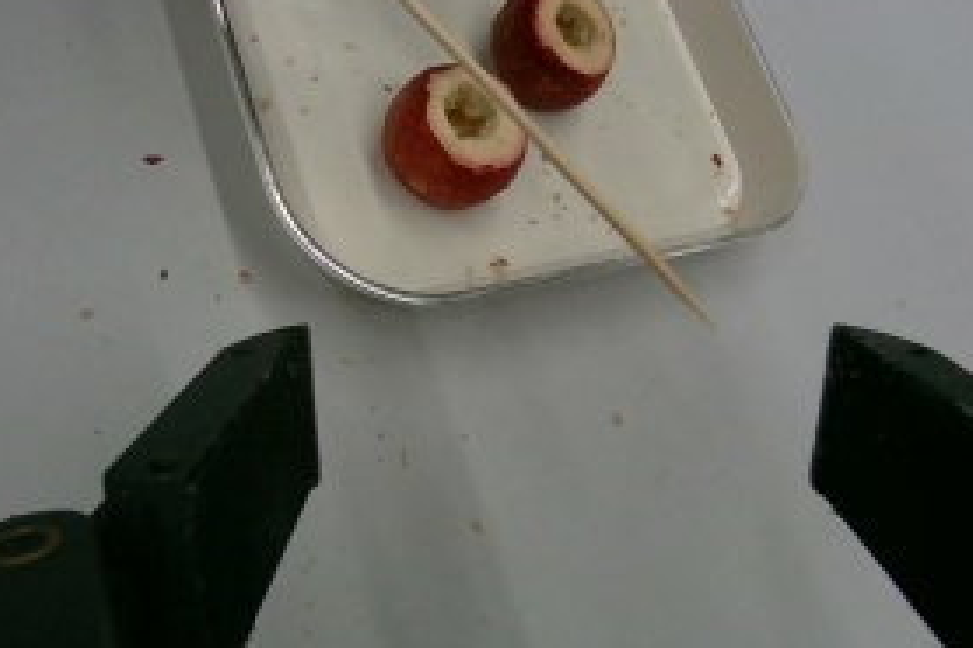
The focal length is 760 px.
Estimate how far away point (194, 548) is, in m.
0.07
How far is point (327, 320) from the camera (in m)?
0.16
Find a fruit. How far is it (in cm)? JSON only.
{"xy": [453, 138], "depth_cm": 15.8}
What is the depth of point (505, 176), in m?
0.16
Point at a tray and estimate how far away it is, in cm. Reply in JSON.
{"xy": [684, 145], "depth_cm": 21.7}
